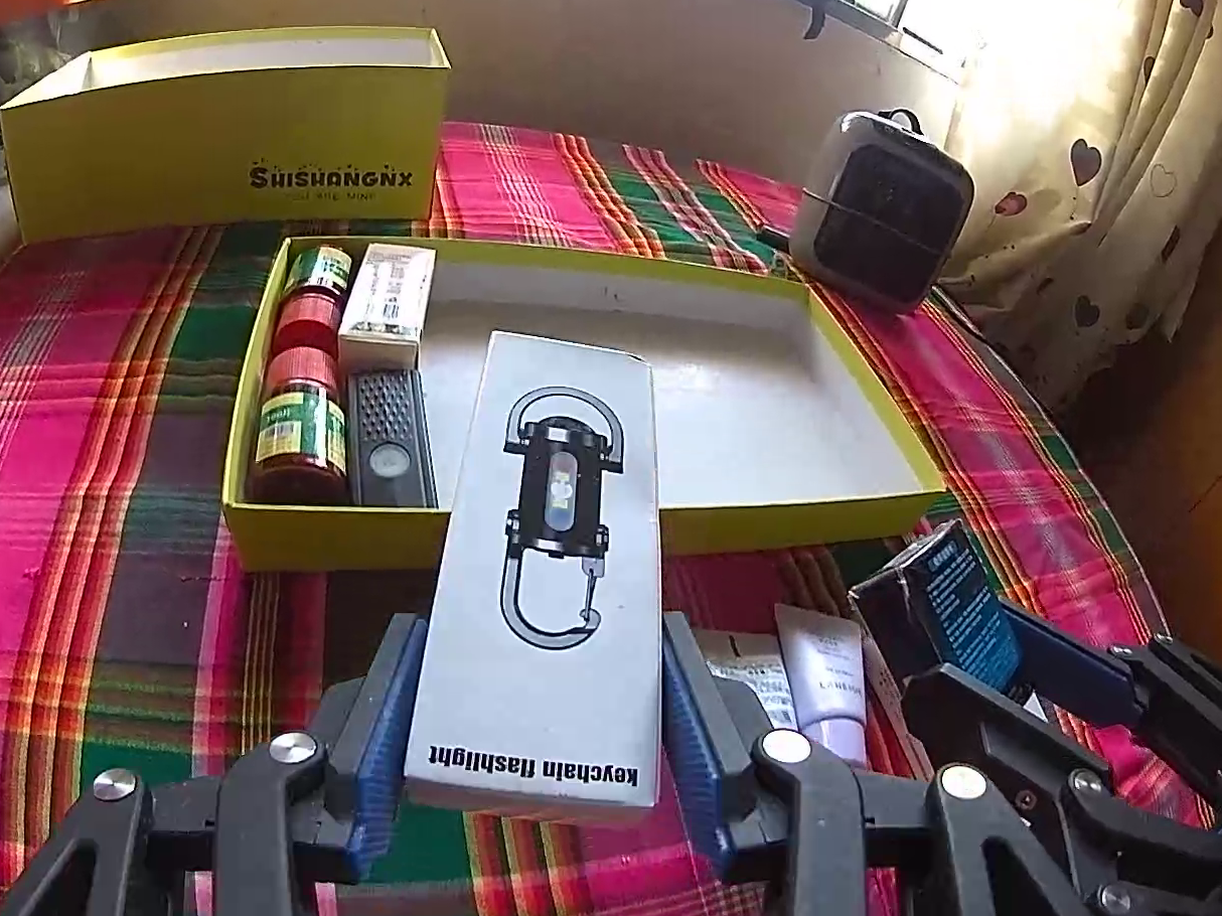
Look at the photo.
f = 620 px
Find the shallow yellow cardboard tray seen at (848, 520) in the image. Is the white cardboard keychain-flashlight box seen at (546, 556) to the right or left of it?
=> Left.
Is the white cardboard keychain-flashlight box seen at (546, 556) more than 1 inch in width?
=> Yes.
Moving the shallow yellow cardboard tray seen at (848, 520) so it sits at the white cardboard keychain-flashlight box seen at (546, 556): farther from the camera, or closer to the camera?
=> Closer.
